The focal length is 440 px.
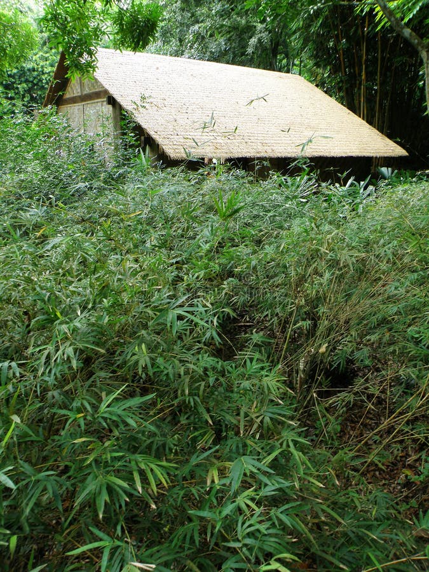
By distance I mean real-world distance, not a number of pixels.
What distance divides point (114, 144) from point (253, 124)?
2.75 m

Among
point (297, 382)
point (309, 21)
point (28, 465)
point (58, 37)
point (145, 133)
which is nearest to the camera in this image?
point (28, 465)

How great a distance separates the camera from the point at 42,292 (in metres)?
1.47

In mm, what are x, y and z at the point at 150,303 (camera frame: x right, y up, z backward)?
(-231, -63, -1591)

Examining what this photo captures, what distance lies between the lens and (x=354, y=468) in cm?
246

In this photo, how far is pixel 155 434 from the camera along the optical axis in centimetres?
134

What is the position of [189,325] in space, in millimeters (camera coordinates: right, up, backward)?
(-96, -154, -1715)

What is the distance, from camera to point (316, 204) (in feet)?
9.35

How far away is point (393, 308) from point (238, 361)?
822 mm

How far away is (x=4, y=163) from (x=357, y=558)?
160 inches

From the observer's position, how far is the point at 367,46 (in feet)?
29.8

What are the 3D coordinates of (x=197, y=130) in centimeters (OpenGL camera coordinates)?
(-22, 206, -585)

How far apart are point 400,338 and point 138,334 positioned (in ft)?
4.33

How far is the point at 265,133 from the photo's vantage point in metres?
6.70

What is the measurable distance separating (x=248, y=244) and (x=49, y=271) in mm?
1061

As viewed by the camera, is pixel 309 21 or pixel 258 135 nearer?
pixel 258 135

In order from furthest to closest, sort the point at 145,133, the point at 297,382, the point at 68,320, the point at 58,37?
the point at 145,133 → the point at 58,37 → the point at 297,382 → the point at 68,320

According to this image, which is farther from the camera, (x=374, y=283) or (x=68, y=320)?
(x=374, y=283)

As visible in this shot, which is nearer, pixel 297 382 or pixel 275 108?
pixel 297 382

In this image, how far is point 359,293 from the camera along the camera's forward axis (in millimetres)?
2139

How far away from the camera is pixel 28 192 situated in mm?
3328

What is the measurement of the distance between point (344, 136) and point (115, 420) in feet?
25.4

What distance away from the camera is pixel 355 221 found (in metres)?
2.49
